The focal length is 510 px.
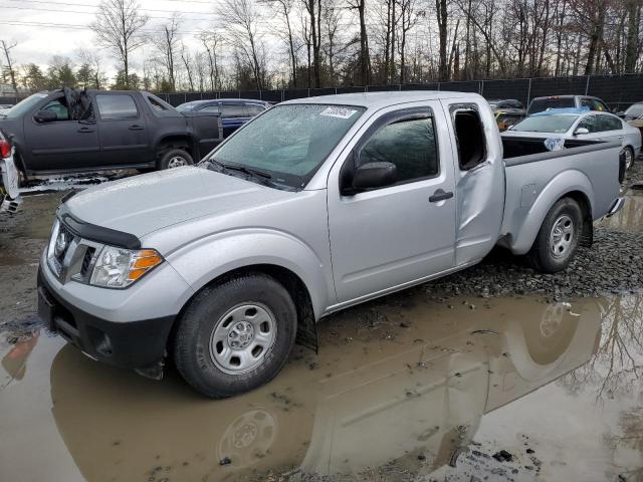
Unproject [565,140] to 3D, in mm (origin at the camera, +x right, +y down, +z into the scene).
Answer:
(2900, -1202, 6121)

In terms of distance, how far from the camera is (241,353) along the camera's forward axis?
3.16 meters

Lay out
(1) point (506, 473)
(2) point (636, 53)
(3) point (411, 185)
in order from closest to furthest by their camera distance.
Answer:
1. (1) point (506, 473)
2. (3) point (411, 185)
3. (2) point (636, 53)

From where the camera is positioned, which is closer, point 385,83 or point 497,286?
point 497,286

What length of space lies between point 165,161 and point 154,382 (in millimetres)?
7037

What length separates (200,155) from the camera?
33.4 ft

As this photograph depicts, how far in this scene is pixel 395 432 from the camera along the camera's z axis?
2.95 m

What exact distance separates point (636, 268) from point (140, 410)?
200 inches

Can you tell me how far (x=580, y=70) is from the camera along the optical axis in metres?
34.2

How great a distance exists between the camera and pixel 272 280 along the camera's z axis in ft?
10.5

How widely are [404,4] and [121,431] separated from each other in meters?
41.5

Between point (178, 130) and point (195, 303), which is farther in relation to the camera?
point (178, 130)

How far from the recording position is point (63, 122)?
8844 mm

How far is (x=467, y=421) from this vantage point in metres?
3.06

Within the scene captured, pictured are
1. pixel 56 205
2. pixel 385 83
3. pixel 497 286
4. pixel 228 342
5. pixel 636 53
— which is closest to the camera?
pixel 228 342

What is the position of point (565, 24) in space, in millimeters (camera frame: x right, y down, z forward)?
(14273, -12684, 30125)

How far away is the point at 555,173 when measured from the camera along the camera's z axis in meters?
4.84

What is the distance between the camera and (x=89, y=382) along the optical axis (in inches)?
136

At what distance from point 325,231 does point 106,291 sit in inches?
52.9

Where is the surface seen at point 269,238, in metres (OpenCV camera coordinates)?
(-0.31, -0.02, 3.09)

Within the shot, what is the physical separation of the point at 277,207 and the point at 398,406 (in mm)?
1438

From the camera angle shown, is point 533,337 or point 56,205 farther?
point 56,205

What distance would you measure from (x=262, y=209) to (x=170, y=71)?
5648cm
